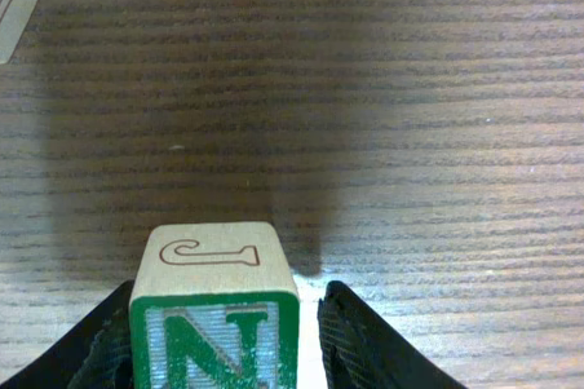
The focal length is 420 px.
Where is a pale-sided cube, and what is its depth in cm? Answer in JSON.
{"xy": [213, 310], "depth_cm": 7.2}
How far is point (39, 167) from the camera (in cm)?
9.4
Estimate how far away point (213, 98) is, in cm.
9.3
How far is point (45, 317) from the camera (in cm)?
10.4
